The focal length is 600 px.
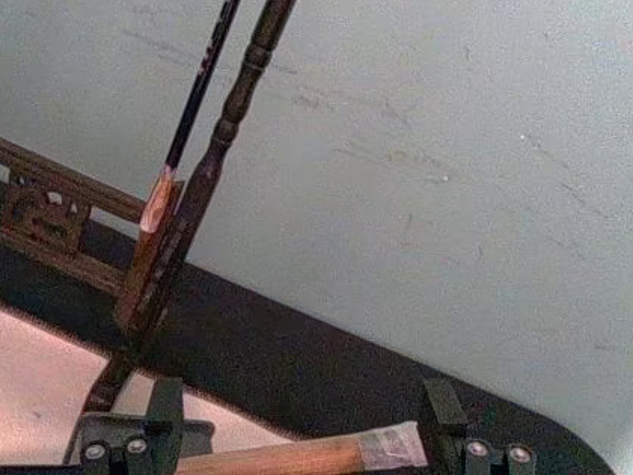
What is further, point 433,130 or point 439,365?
point 439,365

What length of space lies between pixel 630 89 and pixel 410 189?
0.555 feet

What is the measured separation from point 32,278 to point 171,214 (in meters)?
0.139

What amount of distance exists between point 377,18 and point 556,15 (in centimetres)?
12.3

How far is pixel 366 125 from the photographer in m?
0.455

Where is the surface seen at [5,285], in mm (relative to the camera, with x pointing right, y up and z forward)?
(-199, -31, 367)

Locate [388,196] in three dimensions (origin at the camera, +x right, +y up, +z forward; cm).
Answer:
(5.6, 3.3, 47.6)

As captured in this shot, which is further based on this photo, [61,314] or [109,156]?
[109,156]

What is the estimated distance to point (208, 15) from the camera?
432mm

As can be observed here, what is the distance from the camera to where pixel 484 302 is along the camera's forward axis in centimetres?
50.4

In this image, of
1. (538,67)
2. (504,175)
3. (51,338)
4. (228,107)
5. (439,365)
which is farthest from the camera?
(439,365)

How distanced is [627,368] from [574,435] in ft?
0.232

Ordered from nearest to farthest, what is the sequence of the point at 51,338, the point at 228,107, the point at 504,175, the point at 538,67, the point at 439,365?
the point at 228,107 < the point at 51,338 < the point at 538,67 < the point at 504,175 < the point at 439,365

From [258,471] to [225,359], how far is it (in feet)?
0.690

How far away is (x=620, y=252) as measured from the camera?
47.8cm

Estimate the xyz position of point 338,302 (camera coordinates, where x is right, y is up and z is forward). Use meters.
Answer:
(0.018, -0.055, 0.513)

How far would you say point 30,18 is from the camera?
441 mm

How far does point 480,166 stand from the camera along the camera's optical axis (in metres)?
0.461

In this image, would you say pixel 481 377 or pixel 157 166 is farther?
pixel 481 377

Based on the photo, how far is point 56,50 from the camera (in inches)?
17.67

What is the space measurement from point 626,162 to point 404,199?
0.163 meters

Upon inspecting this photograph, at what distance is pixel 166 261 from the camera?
0.306 m

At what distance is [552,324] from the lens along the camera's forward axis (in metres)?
0.507
